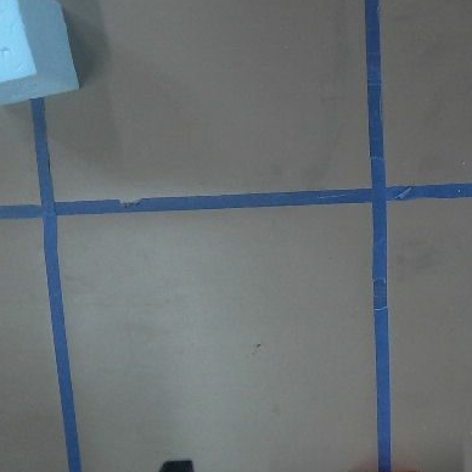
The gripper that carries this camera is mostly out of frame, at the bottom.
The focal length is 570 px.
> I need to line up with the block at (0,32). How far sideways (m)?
left: 0.210 metres
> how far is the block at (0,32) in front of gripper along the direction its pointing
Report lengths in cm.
approximately 20.7 centimetres
